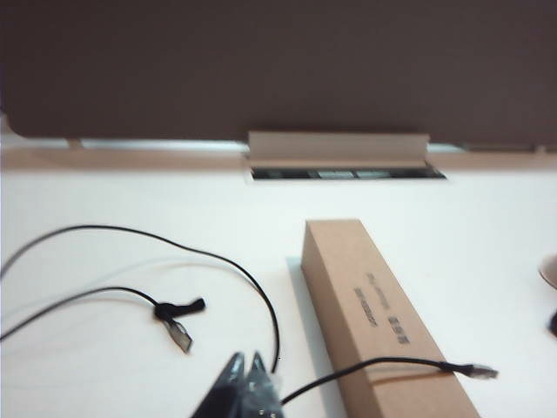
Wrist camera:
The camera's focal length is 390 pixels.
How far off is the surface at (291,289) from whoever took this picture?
Around 0.450 m
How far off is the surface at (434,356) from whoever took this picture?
Around 0.299 m
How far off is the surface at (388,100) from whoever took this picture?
Around 0.795 m
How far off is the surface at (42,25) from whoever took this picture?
Around 0.636 m
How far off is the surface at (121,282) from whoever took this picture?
Around 0.438 m
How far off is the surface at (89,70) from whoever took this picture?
Around 0.684 m
